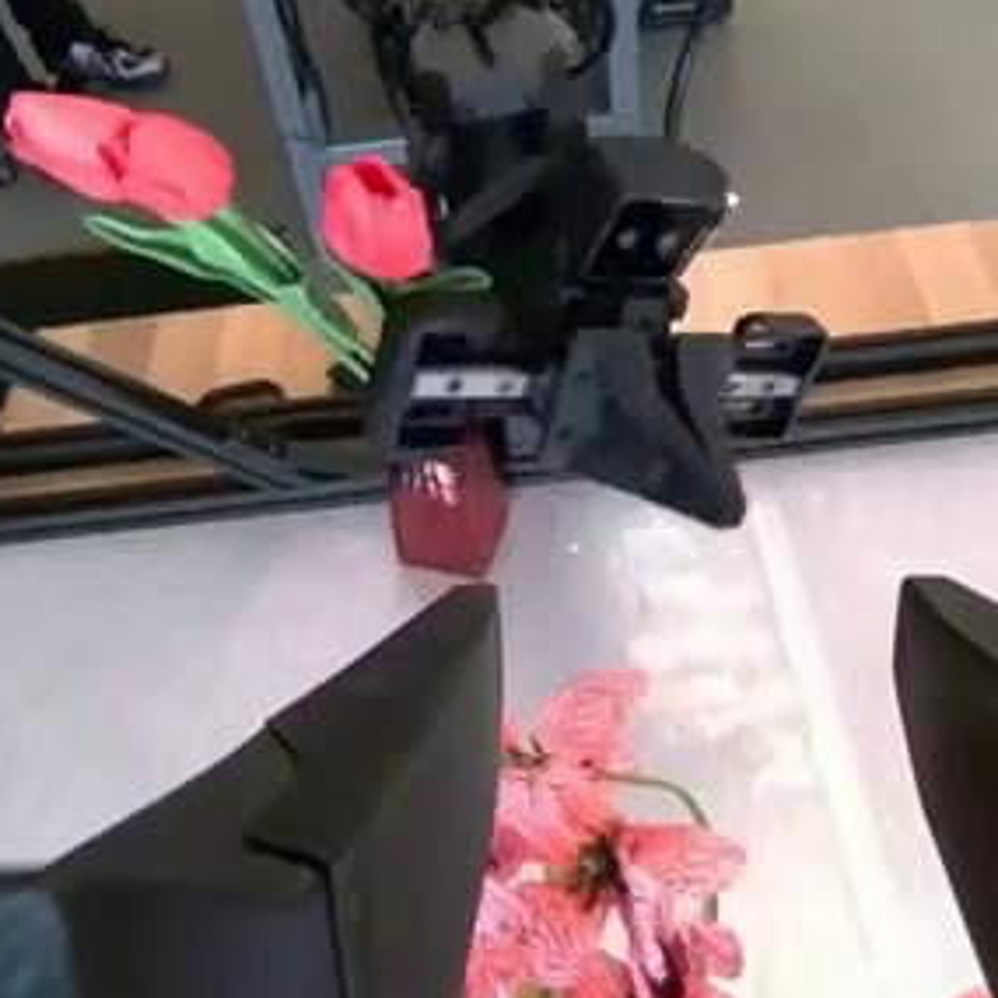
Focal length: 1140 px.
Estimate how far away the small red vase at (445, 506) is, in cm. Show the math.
Actual span ≈ 6.1 cm
Edges: (390, 506), (506, 506)
Apparent span = 506 - 390 = 116 px
Distance = focal length × actual span / apparent span = 1140 × 6.1 / 116 = 59.9 cm
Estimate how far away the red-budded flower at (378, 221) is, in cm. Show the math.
Actual span ≈ 4.3 cm
Edges: (378, 159), (378, 278)
Apparent span = 278 - 159 = 119 px
Distance = focal length × actual span / apparent span = 1140 × 4.3 / 119 = 41.2 cm
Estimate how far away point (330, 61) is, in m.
2.183
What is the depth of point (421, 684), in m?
0.081
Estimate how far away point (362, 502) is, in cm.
66.5
